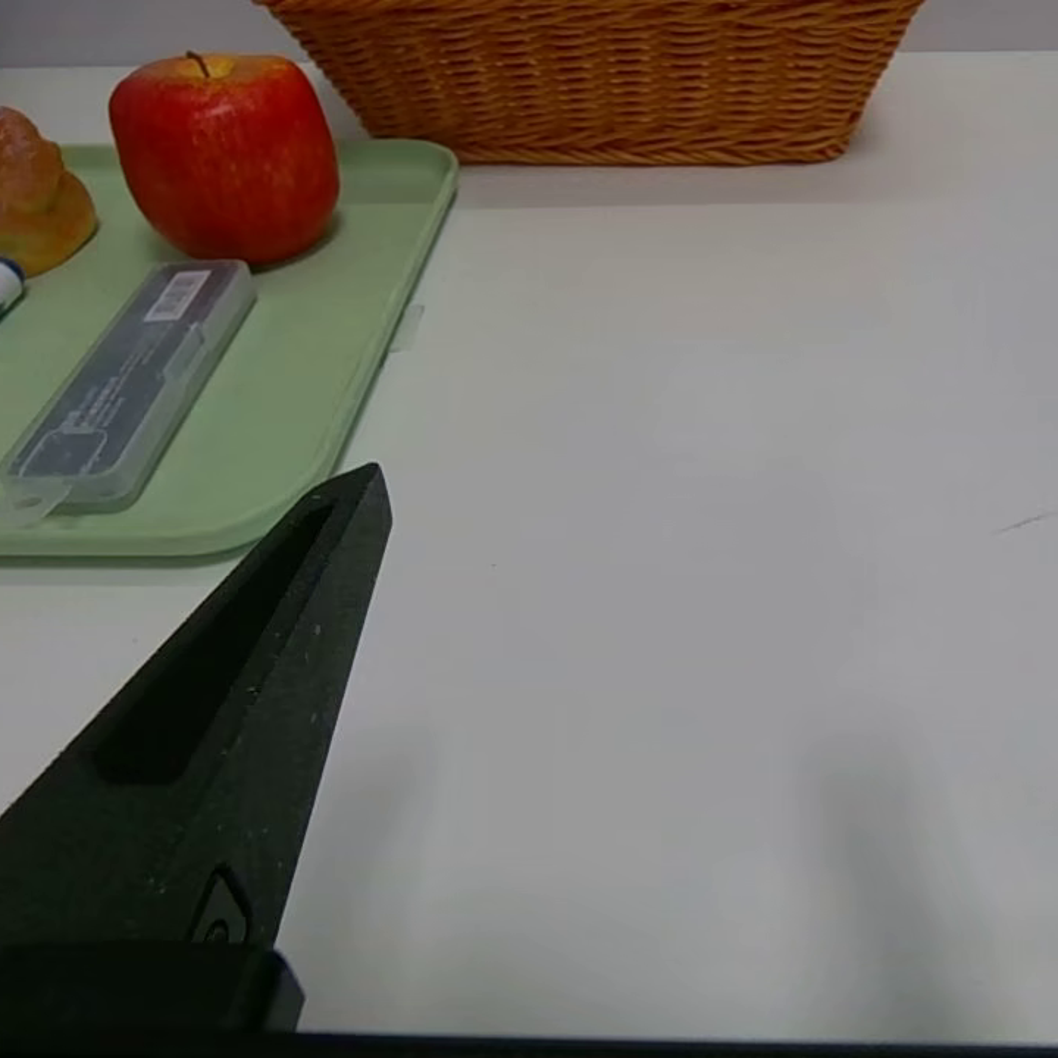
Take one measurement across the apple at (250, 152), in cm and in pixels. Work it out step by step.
Physical size: about 7.4 cm
Edges: (128, 184), (328, 132)
Apparent size = sqrt((328 - 128)^2 + (184 - 132)^2) = 207 px
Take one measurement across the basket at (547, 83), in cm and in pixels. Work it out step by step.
Physical size: about 23.8 cm
Edges: (332, 82), (876, 82)
Apparent size = 876 - 332 = 544 px
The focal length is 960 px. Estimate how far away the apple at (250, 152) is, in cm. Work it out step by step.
Depth = focal length * physical size / apparent size = 960 * 7.4 / 207 = 34.3 cm
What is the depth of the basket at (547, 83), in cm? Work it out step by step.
Depth = focal length * physical size / apparent size = 960 * 23.8 / 544 = 42.0 cm
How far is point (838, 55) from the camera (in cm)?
39.7
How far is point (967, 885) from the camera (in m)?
0.18
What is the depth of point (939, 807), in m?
0.20
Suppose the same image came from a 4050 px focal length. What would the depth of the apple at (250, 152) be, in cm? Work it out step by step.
Depth = focal length * physical size / apparent size = 4050 * 7.4 / 207 = 144.8 cm
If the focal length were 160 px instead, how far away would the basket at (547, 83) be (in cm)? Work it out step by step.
Depth = focal length * physical size / apparent size = 160 * 23.8 / 544 = 7.0 cm
